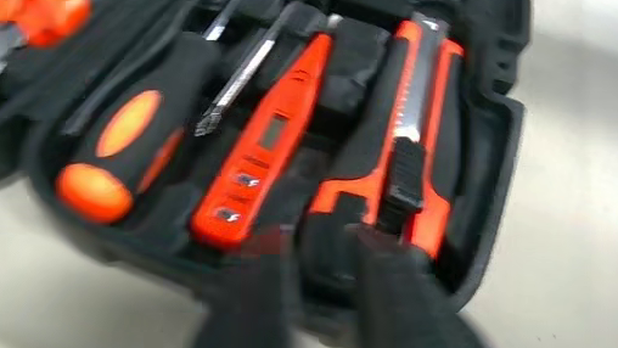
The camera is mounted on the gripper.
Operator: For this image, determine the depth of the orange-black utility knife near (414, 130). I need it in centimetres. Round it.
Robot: Roughly 15 centimetres.
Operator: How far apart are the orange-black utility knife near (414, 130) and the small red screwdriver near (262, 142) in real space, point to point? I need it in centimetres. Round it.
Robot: Roughly 5 centimetres.
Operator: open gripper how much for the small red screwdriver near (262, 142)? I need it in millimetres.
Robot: Roughly 18 millimetres.
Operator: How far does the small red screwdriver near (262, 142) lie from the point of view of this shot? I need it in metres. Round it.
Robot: Roughly 0.15 metres.
